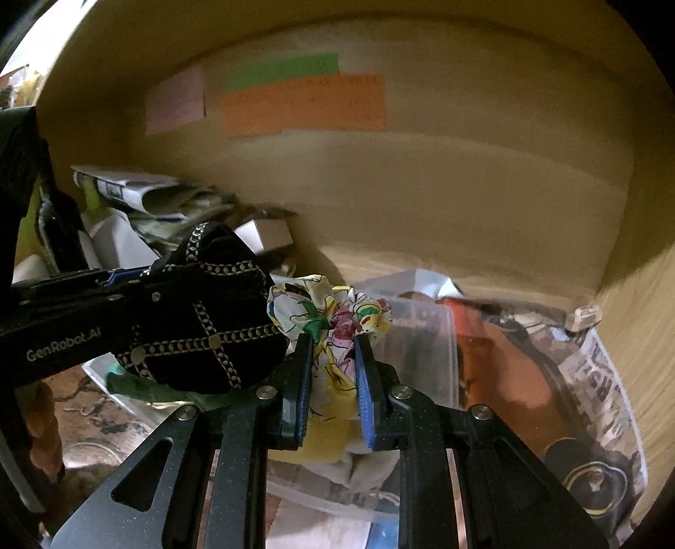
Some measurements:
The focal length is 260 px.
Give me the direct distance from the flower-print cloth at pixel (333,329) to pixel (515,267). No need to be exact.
It comes to 25 centimeters.
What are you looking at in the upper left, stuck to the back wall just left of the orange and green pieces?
A pink paper note
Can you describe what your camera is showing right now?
Your gripper is holding a piece of colorful patterned fabric over a clear plastic container, inside a wooden compartment lined with newspaper and holding a black item with chain-like trim and a pile of folded papers.
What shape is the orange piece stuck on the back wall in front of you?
It is a long, horizontal rectangle.
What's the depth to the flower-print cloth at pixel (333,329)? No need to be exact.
Around 12 centimeters.
